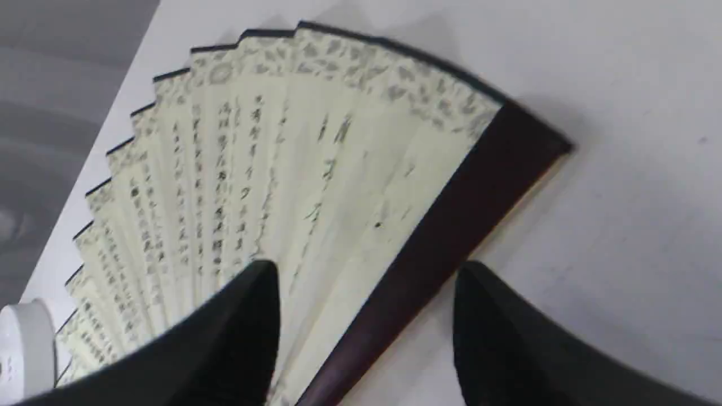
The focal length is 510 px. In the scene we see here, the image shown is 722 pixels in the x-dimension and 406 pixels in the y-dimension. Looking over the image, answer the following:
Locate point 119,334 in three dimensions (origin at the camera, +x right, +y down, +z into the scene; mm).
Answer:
(-198, 128, 413)

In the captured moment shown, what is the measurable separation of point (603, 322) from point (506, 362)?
0.329 ft

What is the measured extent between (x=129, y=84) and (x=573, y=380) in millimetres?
448

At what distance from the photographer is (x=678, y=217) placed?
15.1cm

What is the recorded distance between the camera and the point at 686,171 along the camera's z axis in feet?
0.493

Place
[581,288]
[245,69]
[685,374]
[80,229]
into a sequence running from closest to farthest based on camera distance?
1. [685,374]
2. [581,288]
3. [245,69]
4. [80,229]

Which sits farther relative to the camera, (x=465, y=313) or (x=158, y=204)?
(x=158, y=204)

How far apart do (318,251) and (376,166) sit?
60 millimetres

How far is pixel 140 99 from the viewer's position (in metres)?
0.419

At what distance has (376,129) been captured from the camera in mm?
231

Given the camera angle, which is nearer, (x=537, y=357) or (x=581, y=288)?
(x=537, y=357)

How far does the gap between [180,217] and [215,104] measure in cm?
8.3

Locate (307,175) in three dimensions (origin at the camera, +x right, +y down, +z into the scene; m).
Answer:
(-0.030, 0.000, 0.261)

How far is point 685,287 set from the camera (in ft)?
0.490

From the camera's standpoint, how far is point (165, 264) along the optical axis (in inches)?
14.20

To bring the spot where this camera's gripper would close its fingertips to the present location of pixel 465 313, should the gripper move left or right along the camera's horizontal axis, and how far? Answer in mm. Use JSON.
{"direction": "right", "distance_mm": 20}

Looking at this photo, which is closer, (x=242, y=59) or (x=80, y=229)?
(x=242, y=59)

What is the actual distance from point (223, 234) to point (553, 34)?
0.714 ft

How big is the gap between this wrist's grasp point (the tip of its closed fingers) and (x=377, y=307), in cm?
11.3

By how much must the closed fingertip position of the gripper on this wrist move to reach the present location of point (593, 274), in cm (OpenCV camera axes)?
(7.4, 0.3, 4.7)

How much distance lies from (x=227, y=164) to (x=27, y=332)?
0.398 m

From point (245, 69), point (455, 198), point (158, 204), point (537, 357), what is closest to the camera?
point (537, 357)

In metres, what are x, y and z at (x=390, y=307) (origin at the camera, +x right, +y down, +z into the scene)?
(0.011, 0.058, 0.226)

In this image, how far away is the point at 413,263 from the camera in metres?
0.217

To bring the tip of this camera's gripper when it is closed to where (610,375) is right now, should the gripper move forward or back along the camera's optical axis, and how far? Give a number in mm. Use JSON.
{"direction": "back", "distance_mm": 52}

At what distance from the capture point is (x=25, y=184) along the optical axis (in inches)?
44.85

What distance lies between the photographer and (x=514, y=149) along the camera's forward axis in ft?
0.610
